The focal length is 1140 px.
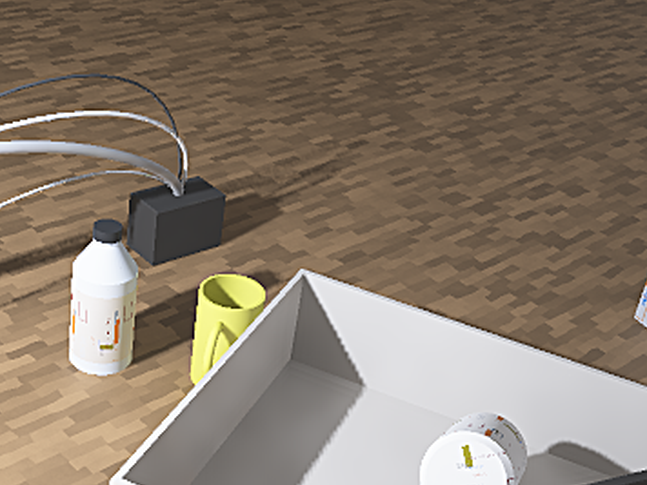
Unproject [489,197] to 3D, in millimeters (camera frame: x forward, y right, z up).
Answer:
(1749, 254, 69)

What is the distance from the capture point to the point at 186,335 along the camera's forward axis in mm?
1316

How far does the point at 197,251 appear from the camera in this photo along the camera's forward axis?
4.839ft

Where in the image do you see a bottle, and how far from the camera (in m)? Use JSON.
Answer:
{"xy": [102, 302], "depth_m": 1.182}

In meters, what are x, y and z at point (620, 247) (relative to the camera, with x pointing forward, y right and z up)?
(1.667, 0.432, -0.008)

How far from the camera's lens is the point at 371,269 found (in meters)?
1.508

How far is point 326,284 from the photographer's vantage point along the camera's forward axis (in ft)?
4.065

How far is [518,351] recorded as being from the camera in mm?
1183

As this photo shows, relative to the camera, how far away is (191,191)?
1.454 metres

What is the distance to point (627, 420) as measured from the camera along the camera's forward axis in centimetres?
116.8

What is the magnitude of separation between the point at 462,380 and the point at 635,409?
7.12 inches

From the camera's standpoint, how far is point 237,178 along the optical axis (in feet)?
5.502

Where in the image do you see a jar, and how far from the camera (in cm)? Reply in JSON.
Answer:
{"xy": [473, 465], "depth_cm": 97.9}
